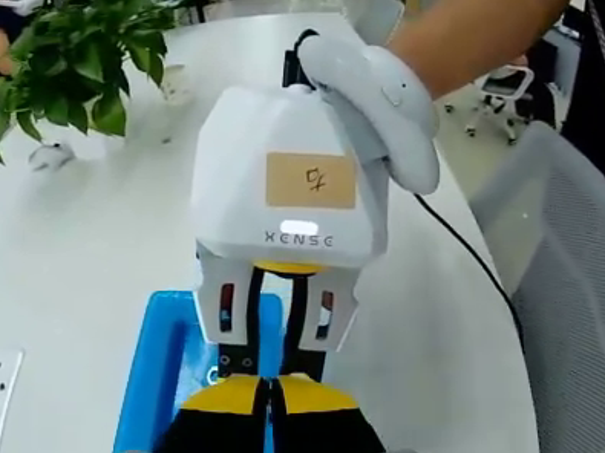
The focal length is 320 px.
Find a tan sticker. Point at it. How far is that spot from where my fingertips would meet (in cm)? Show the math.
Where the fingertips would meet: at (275, 383), depth ~ 11.6 cm
Tan sticker: at (302, 179), depth ~ 9.1 cm
Forward = object depth - fingertip depth = 9.1 - 11.6 = -2.5 cm
Right of the fingertips ~ 0.7 cm
Down from the fingertips ~ -7.3 cm
Straight-line distance = sqrt(forward**2 + right**2 + down**2) = sqrt((-2.5)**2 + 0.7**2 + (-7.3)**2) = 7.7 cm
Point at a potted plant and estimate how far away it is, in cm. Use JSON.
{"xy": [78, 42], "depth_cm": 33.9}
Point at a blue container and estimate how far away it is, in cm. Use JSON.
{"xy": [173, 366], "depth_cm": 28.3}
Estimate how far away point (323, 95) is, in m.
0.10
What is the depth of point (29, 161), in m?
0.56
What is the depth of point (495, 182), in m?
0.34
